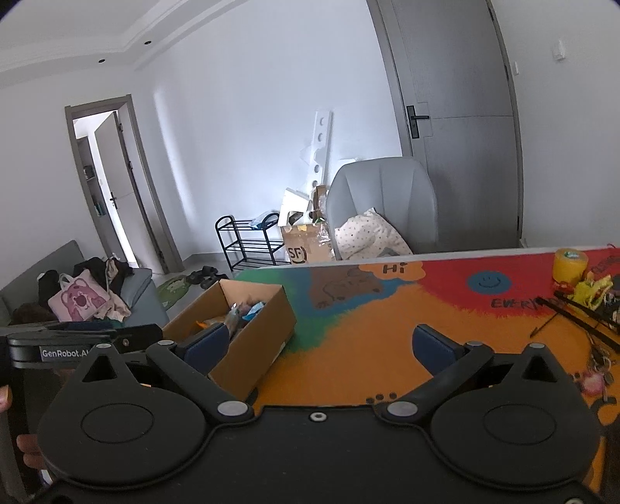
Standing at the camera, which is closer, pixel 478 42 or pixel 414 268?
pixel 414 268

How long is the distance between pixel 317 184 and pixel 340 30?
1194 mm

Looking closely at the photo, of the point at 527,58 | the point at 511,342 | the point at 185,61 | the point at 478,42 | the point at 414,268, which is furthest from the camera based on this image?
the point at 185,61

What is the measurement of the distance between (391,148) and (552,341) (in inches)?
70.95

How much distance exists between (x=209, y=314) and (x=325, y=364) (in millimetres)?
242

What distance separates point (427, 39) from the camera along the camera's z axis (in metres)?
1.425

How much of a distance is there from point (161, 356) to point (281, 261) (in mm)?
2399

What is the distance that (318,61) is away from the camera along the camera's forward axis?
1.741m

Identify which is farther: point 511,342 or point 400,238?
point 400,238

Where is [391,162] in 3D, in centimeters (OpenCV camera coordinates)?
(30.9, -40.0, 117.2)

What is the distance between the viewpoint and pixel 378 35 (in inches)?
59.61

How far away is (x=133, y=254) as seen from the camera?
315.8cm

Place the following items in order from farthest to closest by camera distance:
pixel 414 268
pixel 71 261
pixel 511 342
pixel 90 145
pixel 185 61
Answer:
pixel 90 145, pixel 185 61, pixel 71 261, pixel 414 268, pixel 511 342

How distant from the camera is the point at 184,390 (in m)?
0.061

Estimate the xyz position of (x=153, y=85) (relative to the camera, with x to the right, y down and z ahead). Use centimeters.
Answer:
(-170.5, -174.6, 223.3)

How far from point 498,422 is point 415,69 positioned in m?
2.076

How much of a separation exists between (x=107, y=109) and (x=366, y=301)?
10.290 ft

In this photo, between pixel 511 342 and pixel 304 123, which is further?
pixel 304 123

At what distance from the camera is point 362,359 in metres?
0.416

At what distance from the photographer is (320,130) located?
1955 millimetres

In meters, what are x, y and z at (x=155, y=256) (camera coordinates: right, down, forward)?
(-1.854, 0.003, 2.911)

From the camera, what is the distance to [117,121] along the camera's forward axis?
227.8 centimetres

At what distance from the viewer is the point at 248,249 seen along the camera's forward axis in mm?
2712
